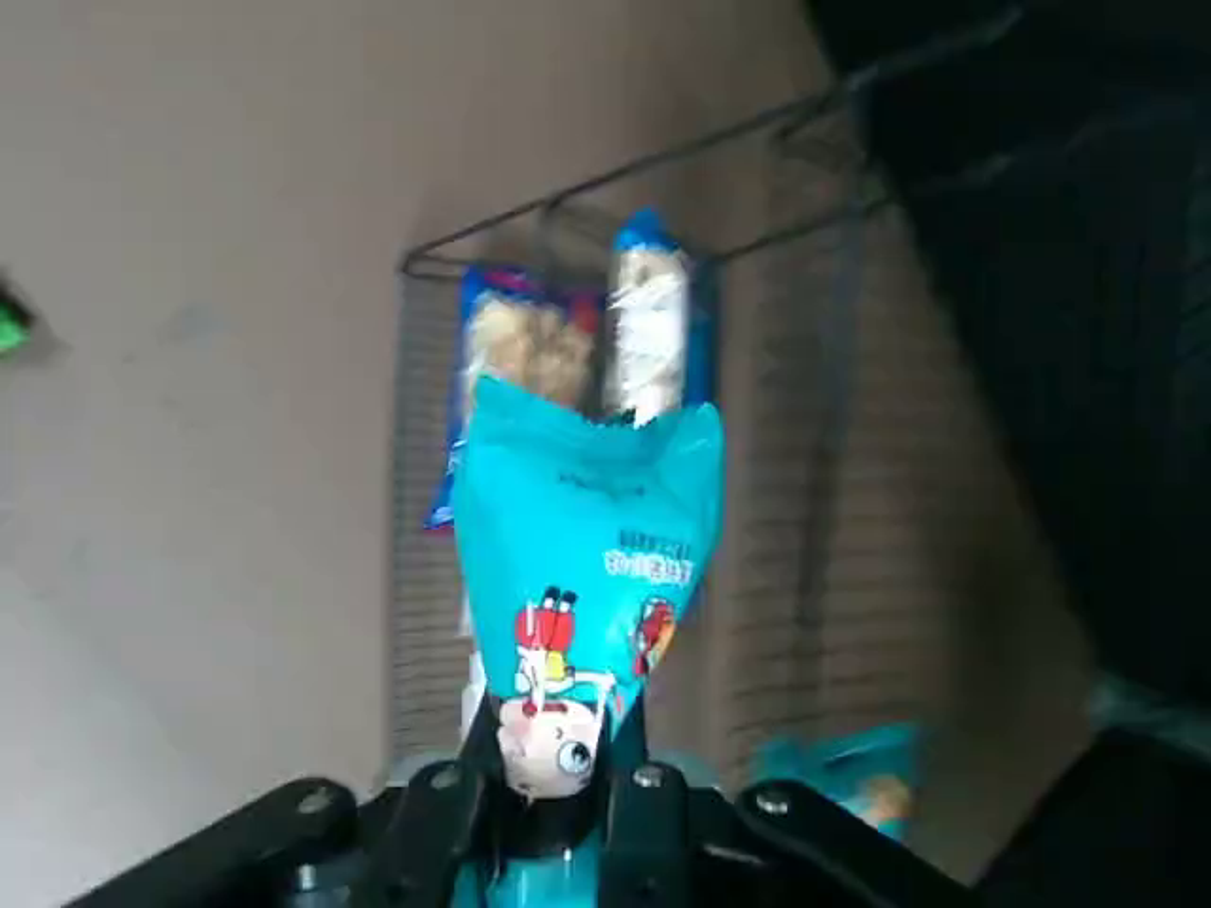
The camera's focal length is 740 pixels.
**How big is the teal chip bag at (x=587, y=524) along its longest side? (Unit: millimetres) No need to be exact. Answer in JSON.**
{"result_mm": 71}

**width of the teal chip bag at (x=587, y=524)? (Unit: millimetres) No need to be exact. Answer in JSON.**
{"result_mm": 39}

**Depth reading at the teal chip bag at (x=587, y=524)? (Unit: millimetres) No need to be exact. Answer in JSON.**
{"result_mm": 132}

